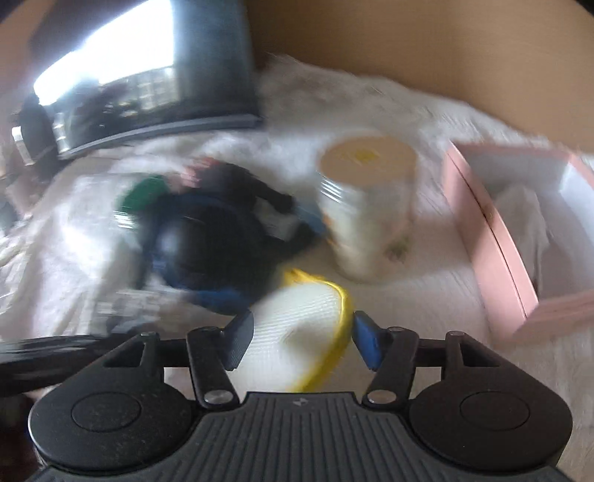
| camera depth of pixel <385, 298> | 0.22 metres |
| depth of pixel <468, 63> | 0.24 metres |
| pixel <468, 63> / pixel <385, 298> distance | 0.31 metres |
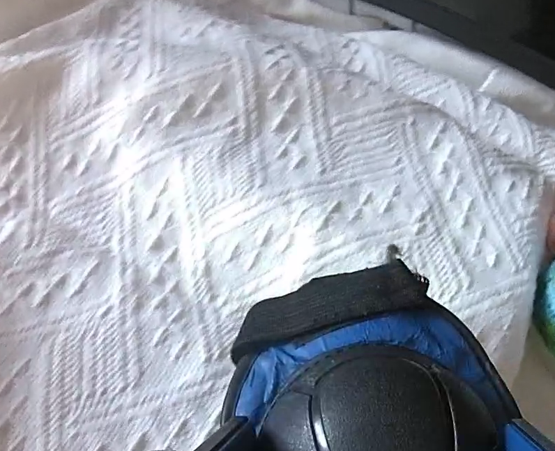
| camera depth of pixel <356, 325> | 0.14 metres |
| depth of pixel <84, 12> | 0.31 metres |
| pixel <72, 235> / pixel <35, 29> distance | 0.15 metres |
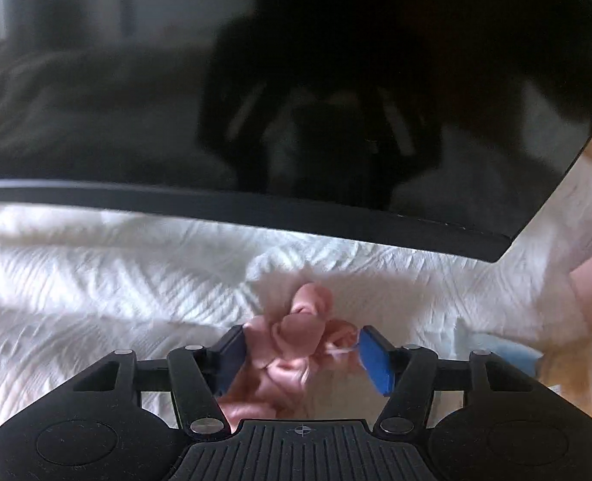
| camera depth of pixel <188, 275> | 0.15 metres |
| depth of pixel <287, 122> | 0.09 metres |
| pixel <188, 275> / pixel <133, 333> distance | 0.04 metres |
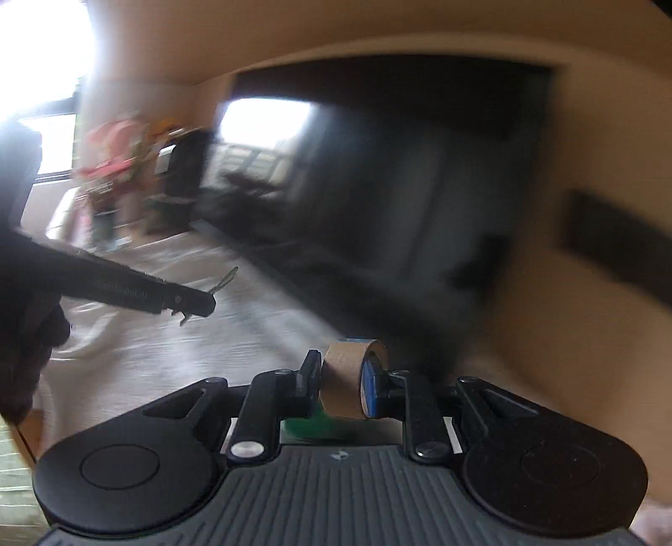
| camera depth of pixel <115, 116> | 1.06 metres |
| depth of pixel <197, 212> | 0.78 metres |
| pixel <297, 324> / pixel <97, 178> distance | 0.67 metres |
